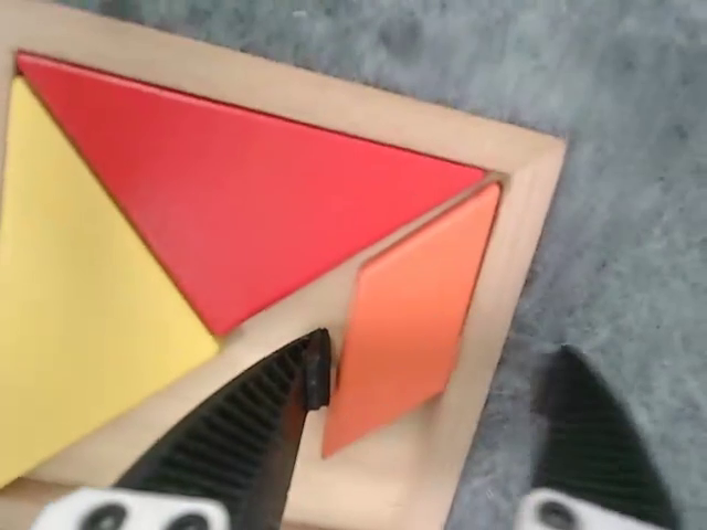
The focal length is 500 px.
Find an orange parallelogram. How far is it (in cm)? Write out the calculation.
Position in the image: (414, 321)
Opposite edges: (350, 303), (461, 333)
Size in the image = √((461 - 350)² + (333 - 303)²) = 115 px
Actual size ≈ 2.6 cm
Distance from the camera = focal length × actual size / size in the image = 500 × 2.6 / 115 = 11.3 cm
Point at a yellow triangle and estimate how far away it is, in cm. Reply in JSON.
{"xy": [77, 298], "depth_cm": 10.7}
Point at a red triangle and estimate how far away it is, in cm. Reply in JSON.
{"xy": [243, 199], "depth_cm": 10.3}
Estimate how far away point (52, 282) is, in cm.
10.6
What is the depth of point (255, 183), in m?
0.102
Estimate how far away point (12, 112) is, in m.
0.097
